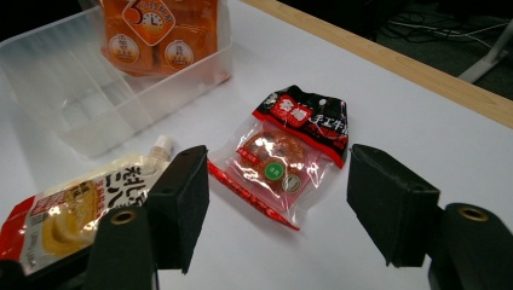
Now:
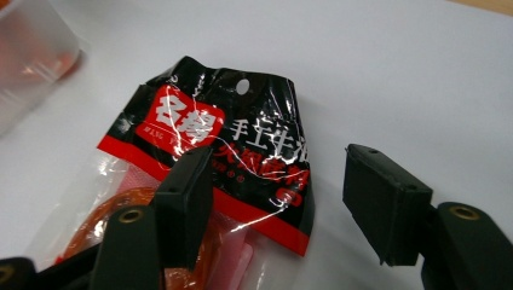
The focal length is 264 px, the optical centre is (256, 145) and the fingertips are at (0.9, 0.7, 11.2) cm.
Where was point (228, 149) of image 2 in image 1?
[312, 125]
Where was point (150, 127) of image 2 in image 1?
[277, 110]
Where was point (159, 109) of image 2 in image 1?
[281, 104]
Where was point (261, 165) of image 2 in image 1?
[327, 133]
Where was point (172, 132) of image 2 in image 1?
[288, 114]
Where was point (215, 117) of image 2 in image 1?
[308, 112]
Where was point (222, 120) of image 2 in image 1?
[310, 113]
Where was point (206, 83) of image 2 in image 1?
[304, 98]
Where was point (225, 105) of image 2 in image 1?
[313, 108]
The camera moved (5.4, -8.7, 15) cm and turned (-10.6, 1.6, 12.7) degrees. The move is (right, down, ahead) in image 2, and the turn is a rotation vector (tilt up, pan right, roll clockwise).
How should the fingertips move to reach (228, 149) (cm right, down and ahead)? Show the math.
Same point in image 1: (312, 125)
Lens distortion: small
Corrected for the turn = (312, 125) rotated by (10.6, -1.6, -12.7) degrees = (295, 64)
Shift in y = 64 - 149 = -85 px
Pixels from centre = 64 - 145 = -81 px
Depth = (focal length × move down - pixels from centre × move ahead) / shift = (264 × (-8.7) - (-81) × 15) / (-85) = (-2296.8 - (-1215)) / (-85) = -1081.8 / (-85) = 12.7 cm
Right of the camera = (x - centre x) × depth / focal length = (228 - 256) × 12.7 / 264 = -1.3 cm
Down from the camera = (y - centre y) × depth / focal length = (149 - 145) × 12.7 / 264 = 0.2 cm
Offset = (right, down, depth) - fingertips = (-1.3, 0.2, 12.7) - (0.9, 0.7, 11.2) = (-2.2, -0.5, 1.5) cm
Between the fingers? no
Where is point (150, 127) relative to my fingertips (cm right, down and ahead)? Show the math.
Same point in image 1: (277, 110)
Lens distortion: small
Corrected for the turn = (277, 110) rotated by (10.6, -1.6, -12.7) degrees = (256, 56)
Shift in x = 256 - 150 = 106 px
Pixels from centre = 256 - 256 = 0 px
Depth = (focal length × move right - pixels from centre × move ahead) / shift = (264 × 5.4 - 0 × 15) / 106 = (1425.6 - 0) / 106 = 1425.6 / 106 = 13.4 cm
Right of the camera = (x - centre x) × depth / focal length = (150 - 256) × 13.4 / 264 = -5.4 cm
Down from the camera = (y - centre y) × depth / focal length = (127 - 145) × 13.4 / 264 = -0.9 cm
Offset = (right, down, depth) - fingertips = (-5.4, -0.9, 13.4) - (0.9, 0.7, 11.2) = (-6.3, -1.6, 2.2) cm
Between the fingers? no
